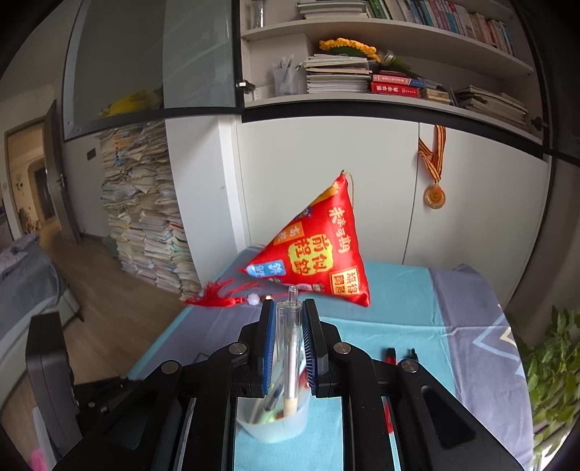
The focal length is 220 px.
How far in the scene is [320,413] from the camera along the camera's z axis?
0.643 feet

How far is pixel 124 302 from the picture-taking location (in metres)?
1.082

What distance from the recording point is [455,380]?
0.625 ft

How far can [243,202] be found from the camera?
2.340 feet

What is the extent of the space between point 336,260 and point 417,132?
16.92 inches

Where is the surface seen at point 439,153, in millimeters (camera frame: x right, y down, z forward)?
(390, -244, 440)

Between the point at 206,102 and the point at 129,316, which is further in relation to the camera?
the point at 129,316

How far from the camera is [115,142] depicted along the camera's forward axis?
2.752 ft

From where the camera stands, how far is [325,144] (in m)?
0.546

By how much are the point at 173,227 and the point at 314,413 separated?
97.6 centimetres

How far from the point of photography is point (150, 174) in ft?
2.724

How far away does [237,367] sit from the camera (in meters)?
0.070

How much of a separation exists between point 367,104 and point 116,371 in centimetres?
137.4

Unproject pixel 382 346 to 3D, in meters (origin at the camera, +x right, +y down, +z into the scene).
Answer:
(0.130, 0.136, 0.267)

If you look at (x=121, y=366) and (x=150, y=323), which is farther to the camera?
(x=150, y=323)

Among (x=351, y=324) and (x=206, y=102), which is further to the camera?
(x=206, y=102)

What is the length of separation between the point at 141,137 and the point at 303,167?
784 mm

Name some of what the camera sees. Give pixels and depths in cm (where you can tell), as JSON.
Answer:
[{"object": "clear pen", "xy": [290, 341]}, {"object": "cup", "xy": [276, 422], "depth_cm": 12.3}]
